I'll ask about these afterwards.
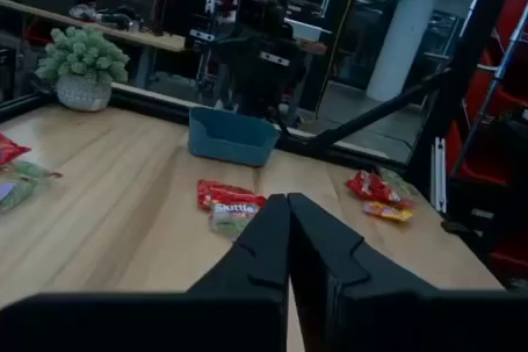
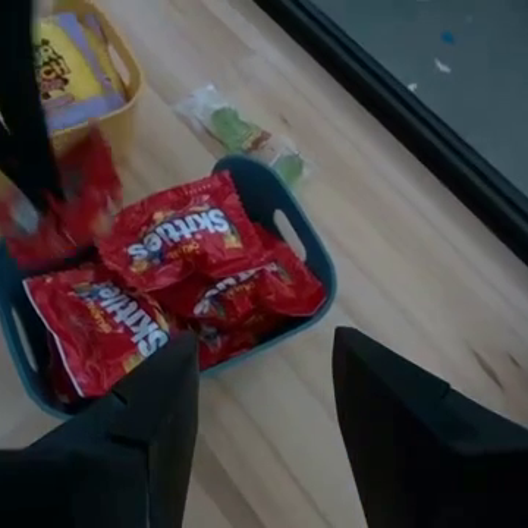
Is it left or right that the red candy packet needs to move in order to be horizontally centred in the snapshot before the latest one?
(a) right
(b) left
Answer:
b
